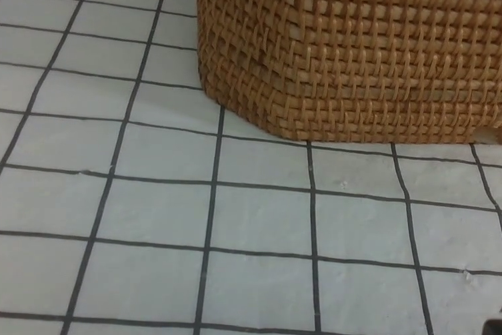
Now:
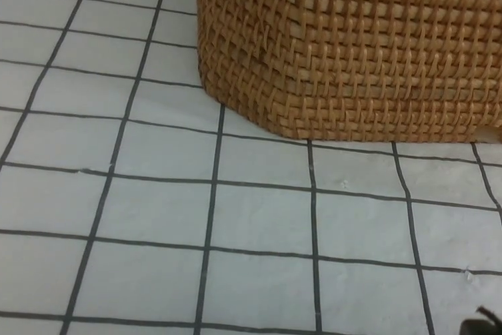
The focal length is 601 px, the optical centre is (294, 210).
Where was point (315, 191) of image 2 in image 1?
[314, 192]
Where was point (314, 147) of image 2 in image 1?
[313, 148]
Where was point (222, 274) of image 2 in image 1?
[222, 275]
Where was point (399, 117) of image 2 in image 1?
[398, 119]
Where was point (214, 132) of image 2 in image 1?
[214, 134]
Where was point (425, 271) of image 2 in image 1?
[423, 271]
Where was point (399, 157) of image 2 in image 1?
[398, 158]
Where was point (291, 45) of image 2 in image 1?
[290, 47]
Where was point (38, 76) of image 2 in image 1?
[39, 78]
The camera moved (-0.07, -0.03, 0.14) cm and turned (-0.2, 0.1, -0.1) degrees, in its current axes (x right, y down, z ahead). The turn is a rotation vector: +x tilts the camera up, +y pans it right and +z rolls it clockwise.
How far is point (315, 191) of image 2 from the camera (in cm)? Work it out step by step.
Match in image 1: (314, 192)
Lens distortion: small
With the camera's turn undone = (314, 192) rotated by (0.2, -0.1, 0.1) degrees = (313, 190)
Disparity in x = 313 - 315 = -2 px, too small to triangulate
Depth by eye ~ 30.8 cm
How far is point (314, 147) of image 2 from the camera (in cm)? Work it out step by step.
Match in image 1: (313, 148)
Lens distortion: small
With the camera's turn undone = (313, 148) rotated by (0.2, -0.1, 0.1) degrees = (312, 146)
Disparity in x = 312 - 314 = -2 px, too small to triangulate
Depth by eye ~ 33.3 cm
